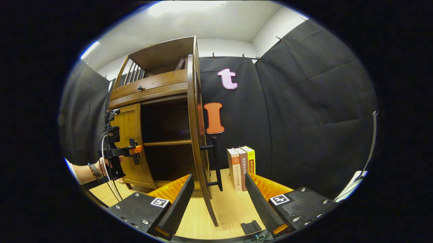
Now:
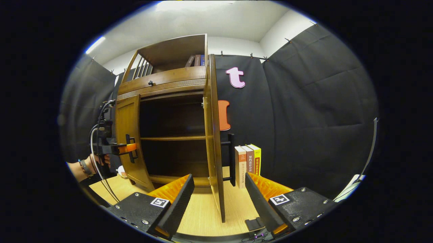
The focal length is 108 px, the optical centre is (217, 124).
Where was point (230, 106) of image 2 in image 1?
[223, 108]
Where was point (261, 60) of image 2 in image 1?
[254, 61]
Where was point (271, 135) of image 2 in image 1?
[267, 136]
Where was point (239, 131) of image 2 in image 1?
[233, 133]
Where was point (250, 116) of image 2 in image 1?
[244, 117]
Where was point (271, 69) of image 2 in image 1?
[263, 68]
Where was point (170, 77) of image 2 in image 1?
[159, 81]
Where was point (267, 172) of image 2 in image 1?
[264, 173]
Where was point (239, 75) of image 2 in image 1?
[231, 77]
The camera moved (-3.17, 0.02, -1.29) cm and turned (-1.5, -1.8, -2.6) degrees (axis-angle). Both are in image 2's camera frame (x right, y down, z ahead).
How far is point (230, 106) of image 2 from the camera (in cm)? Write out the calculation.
In image 1: (223, 108)
Lens distortion: small
With the camera's turn undone = (223, 108) rotated by (1.5, 1.8, 2.6) degrees = (227, 105)
Parallax in x = 227 - 230 = -3 px, too small to triangulate
Estimated depth ≈ 106.6 cm
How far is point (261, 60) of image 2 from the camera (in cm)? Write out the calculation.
In image 1: (254, 61)
Lens distortion: too large to triangulate
Estimated depth ≈ 119.1 cm
